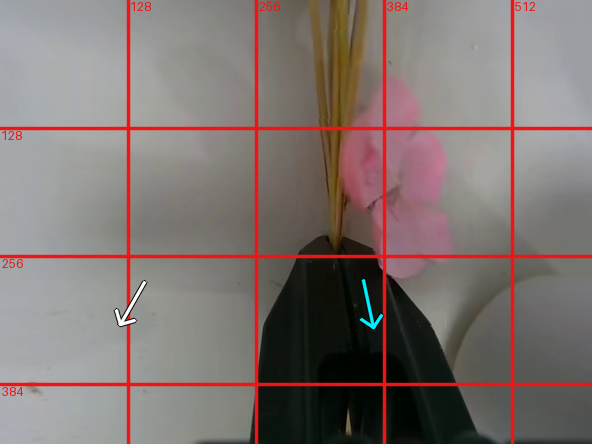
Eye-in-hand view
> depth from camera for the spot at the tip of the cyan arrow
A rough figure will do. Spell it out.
six centimetres
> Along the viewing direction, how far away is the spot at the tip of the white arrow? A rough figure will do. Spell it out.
nine centimetres
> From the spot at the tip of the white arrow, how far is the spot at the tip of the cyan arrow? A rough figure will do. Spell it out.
seven centimetres
